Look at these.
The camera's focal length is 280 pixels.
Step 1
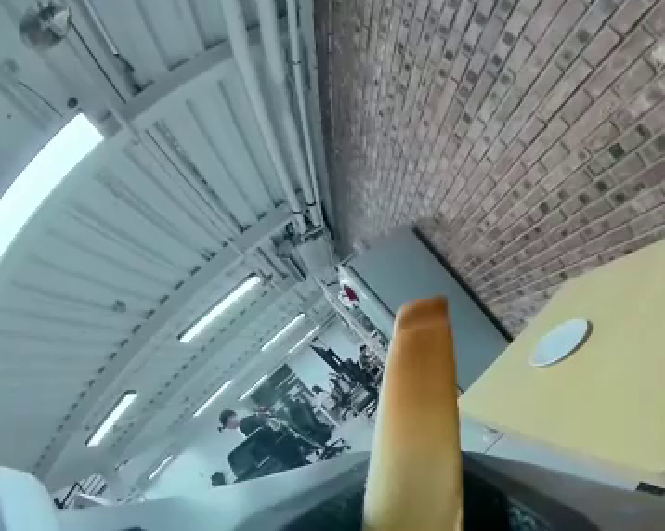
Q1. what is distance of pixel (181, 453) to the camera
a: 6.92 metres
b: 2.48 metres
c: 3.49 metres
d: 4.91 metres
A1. d

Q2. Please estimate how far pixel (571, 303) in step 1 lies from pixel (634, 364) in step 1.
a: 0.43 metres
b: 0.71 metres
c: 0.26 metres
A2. a

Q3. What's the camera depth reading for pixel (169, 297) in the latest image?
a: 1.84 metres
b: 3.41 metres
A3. b

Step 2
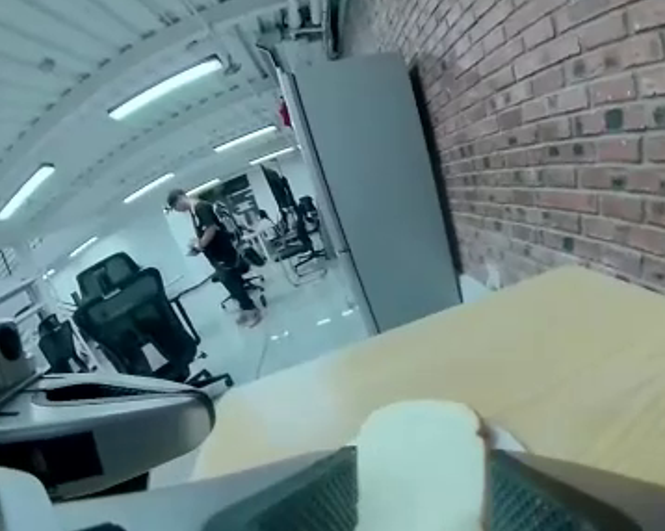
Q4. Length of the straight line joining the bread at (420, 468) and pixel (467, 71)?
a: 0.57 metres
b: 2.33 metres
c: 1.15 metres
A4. c

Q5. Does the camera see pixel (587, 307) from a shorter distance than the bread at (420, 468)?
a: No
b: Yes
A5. a

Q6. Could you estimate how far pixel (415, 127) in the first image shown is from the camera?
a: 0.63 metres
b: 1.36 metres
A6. b

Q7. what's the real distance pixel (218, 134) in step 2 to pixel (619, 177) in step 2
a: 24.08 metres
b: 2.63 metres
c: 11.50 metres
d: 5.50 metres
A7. d

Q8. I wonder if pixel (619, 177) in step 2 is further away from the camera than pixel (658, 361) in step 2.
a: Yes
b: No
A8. a

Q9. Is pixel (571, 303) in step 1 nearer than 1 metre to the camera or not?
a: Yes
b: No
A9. a

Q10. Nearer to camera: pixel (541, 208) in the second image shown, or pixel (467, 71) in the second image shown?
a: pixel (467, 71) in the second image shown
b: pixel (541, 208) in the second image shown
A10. b

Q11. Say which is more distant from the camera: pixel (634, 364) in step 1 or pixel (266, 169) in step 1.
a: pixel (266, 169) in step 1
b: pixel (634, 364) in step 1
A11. a

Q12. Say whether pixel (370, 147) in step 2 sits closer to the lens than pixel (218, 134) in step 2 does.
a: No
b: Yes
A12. b

